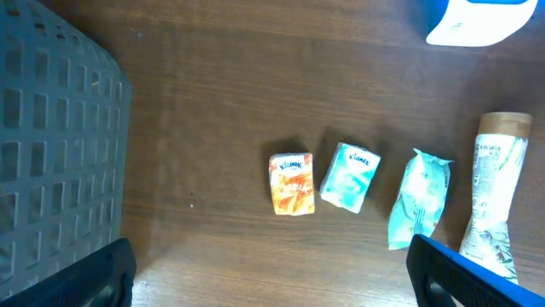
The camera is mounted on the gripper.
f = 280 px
The side of the image the white barcode scanner must move toward to reach the orange pack at (292, 184) is the left.
the on-screen vertical direction for getting the long white pouch at (493, 192) to the white barcode scanner is up
For the teal pouch at (419, 198) to get to the orange pack at (292, 184), it must be dragged across the image to the left.
